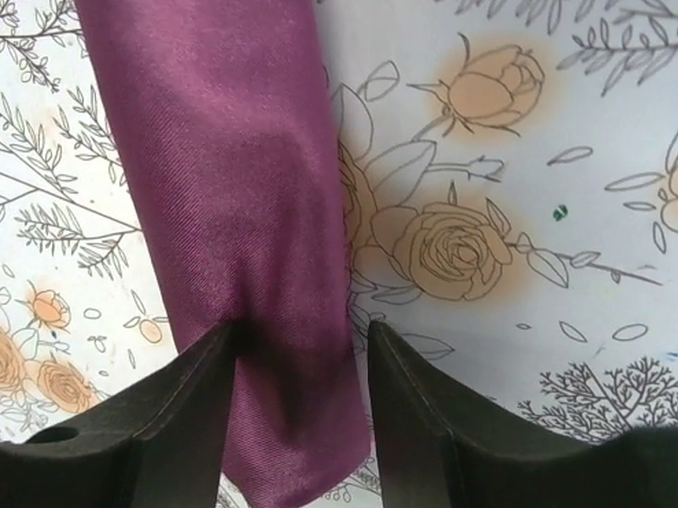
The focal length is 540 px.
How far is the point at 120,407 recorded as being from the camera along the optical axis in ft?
0.277

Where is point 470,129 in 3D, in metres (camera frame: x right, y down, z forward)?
(0.029, -0.028, 0.122)

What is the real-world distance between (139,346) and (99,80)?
9.9cm

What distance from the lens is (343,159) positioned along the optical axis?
13.5 centimetres

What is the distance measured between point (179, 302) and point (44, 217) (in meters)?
0.071

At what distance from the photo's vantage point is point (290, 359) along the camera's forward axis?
143mm

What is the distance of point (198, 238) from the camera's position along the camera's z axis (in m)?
0.133

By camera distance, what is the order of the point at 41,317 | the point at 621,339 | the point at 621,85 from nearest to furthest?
the point at 621,85 < the point at 621,339 < the point at 41,317

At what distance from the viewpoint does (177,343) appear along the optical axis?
0.519ft

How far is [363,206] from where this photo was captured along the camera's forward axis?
138mm

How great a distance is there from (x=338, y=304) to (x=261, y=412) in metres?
0.039

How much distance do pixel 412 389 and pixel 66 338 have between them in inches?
6.25

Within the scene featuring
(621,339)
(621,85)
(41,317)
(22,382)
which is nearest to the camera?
(621,85)

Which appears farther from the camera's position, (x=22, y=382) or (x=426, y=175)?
(x=22, y=382)

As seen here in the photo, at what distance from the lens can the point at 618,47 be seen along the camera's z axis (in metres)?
0.107

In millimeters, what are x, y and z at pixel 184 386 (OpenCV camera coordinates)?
(-28, 24, 95)

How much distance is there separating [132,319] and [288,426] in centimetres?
7.2

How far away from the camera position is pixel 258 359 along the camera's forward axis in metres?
0.145

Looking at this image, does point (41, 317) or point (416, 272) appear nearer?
point (416, 272)

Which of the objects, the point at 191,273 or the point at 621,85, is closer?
the point at 621,85

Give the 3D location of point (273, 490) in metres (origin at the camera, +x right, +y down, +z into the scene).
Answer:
(-0.019, 0.070, 0.156)

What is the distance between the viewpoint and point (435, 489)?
0.248ft

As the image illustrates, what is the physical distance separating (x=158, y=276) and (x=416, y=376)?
0.267ft
